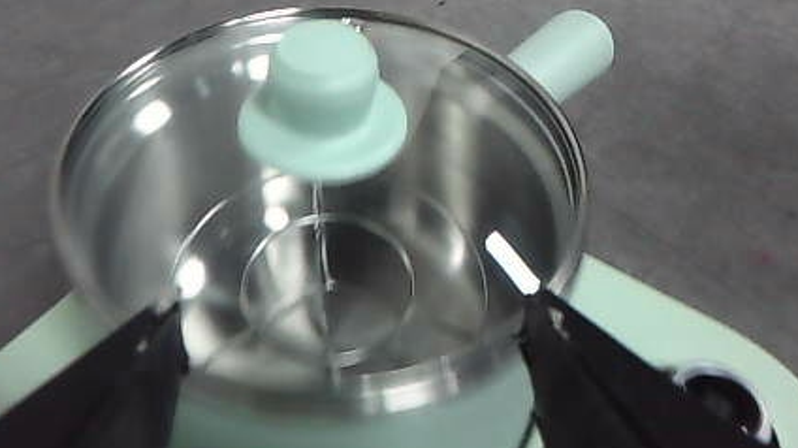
how far do I still have to push forward to be even with the small green knob at pixel (324,106)
A) 6 inches
B) 4 inches
Answer: B) 4 inches
